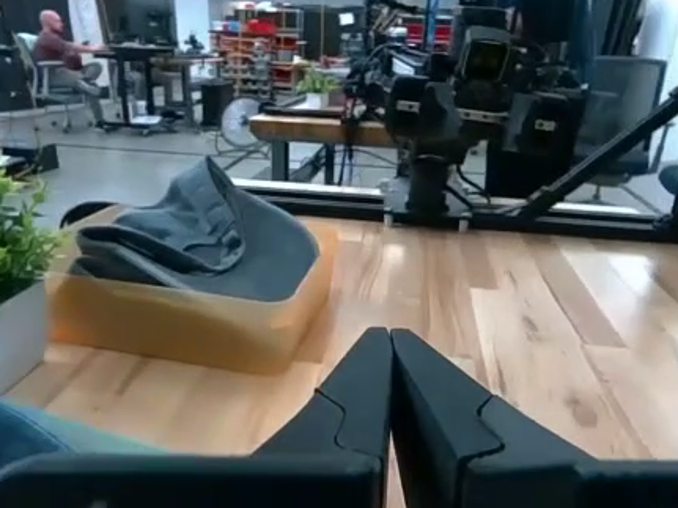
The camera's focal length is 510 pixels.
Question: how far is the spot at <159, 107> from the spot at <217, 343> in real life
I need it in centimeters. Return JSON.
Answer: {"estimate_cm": 459.7}

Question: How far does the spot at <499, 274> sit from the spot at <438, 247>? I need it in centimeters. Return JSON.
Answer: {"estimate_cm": 9.9}

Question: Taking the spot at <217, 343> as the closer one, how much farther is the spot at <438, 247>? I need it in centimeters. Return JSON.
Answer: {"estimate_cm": 26.8}

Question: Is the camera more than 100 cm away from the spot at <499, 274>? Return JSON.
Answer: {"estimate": false}

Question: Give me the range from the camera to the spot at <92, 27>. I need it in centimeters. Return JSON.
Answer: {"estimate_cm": 434.6}

